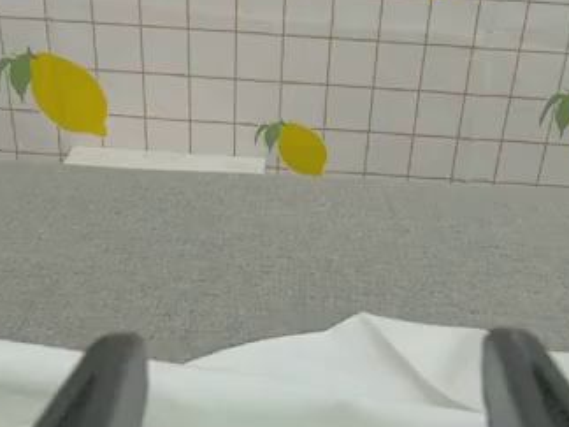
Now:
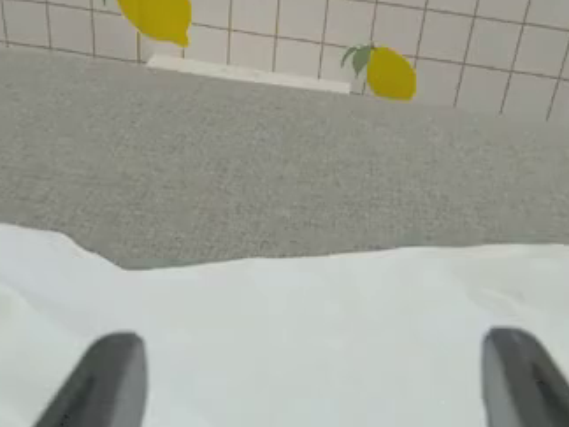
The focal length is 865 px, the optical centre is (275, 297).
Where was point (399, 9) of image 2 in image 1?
[303, 87]
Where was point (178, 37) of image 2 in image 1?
[97, 129]
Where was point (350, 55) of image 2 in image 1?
[261, 132]
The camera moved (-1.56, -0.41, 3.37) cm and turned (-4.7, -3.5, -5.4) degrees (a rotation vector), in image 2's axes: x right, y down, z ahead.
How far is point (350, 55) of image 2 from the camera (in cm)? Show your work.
Match in image 1: (261, 132)
Lens distortion: small
With the camera's turn undone = (261, 132) rotated by (4.7, 3.5, 5.4) degrees = (333, 59)
Shift in x = 333 - 350 = -17 px
Pixels from centre = 333 - 275 = 58 px
Depth = (focal length * move right - pixels from centre * move ahead) / shift = (865 * (-1.56) - 58 * 3.37) / (-17) = (-1349.4 - 195.46) / (-17) = -1544.86 / (-17) = 90.9 cm
